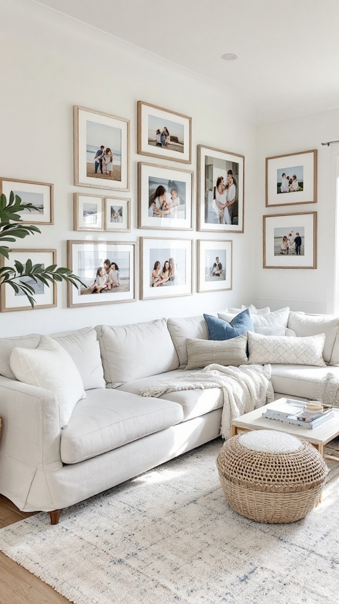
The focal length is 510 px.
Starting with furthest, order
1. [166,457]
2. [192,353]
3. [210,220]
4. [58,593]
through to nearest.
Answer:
[210,220]
[192,353]
[166,457]
[58,593]

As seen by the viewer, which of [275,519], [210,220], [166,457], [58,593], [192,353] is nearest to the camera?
[58,593]

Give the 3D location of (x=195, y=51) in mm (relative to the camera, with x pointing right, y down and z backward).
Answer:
(204, -1947, -3949)

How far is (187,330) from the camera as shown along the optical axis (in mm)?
4242

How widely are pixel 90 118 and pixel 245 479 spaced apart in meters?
2.74

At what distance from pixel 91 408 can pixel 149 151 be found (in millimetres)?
2311

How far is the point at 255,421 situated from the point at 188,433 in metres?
0.48

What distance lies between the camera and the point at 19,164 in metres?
3.33

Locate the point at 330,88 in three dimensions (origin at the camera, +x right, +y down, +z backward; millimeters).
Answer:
(1482, -1959, -4676)

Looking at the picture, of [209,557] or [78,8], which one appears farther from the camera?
[78,8]

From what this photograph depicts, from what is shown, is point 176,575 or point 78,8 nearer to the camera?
point 176,575

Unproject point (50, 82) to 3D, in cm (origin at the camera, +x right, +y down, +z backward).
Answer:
(-82, -150, -348)

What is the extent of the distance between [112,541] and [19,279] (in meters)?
1.76

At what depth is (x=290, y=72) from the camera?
4.33m

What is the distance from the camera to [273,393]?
3.93 meters

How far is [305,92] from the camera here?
4.79 meters

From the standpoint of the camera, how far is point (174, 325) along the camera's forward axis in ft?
13.8

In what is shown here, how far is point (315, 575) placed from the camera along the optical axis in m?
2.09

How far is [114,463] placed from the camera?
269cm

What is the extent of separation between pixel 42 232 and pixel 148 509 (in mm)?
1927

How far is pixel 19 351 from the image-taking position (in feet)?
9.09

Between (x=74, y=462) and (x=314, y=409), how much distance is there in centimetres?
142

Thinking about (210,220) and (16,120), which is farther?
(210,220)
